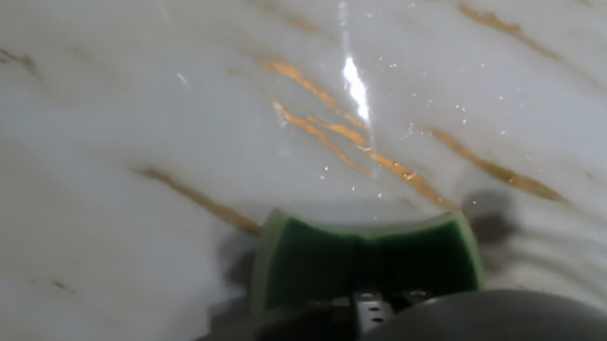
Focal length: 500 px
Relative to the camera, pixel 36,256 sits at a depth of 24.0 cm.
Between pixel 426,113 and pixel 263,328, the greater distance from the camera belongs to pixel 426,113.
The distance from the camera to pixel 47,20 is 23.8 cm.
The image puts pixel 233,198 at a depth of 24.0 cm.
Pixel 360,53 sits 23.9 cm from the camera.
Pixel 71,272 has a depth from the camera of 24.0 cm.
